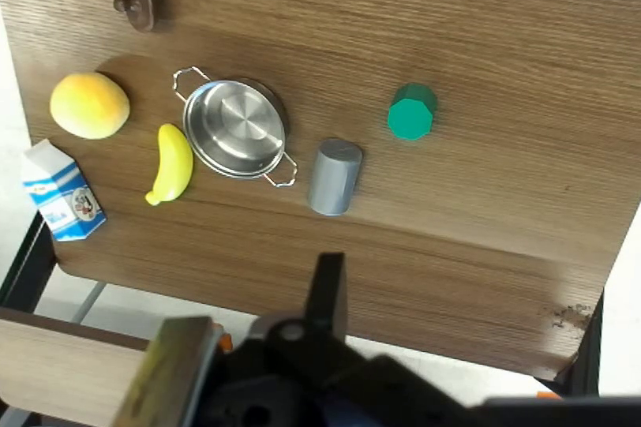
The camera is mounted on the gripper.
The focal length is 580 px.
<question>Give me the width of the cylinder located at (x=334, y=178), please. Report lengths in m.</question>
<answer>0.042 m.</answer>
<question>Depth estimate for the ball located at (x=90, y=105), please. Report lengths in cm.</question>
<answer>54.3 cm.</answer>
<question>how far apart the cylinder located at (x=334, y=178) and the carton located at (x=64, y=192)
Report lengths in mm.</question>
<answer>306 mm.</answer>
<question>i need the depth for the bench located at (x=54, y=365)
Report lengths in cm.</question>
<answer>61.0 cm.</answer>
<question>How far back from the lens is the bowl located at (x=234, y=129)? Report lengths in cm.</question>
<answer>56.7 cm.</answer>
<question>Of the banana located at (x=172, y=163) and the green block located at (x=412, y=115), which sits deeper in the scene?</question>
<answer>The banana.</answer>
